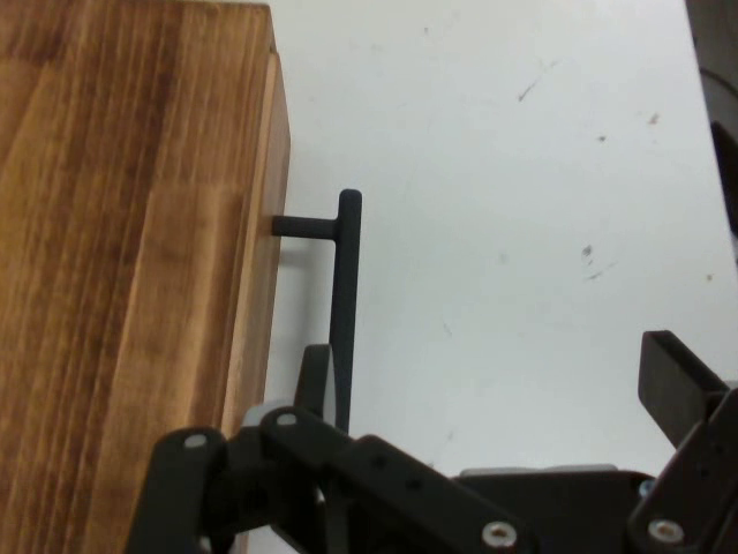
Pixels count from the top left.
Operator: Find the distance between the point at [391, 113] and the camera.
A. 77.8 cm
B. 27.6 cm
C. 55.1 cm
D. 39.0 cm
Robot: C
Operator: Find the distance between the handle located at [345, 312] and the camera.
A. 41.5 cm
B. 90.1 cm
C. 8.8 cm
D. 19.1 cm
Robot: A
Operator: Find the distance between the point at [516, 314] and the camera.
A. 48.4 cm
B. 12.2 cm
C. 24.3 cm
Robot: A
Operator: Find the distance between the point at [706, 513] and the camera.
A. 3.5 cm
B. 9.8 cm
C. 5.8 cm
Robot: B
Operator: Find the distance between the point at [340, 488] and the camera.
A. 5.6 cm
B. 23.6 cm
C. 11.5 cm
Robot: C
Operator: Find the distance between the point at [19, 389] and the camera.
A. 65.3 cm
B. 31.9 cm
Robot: B
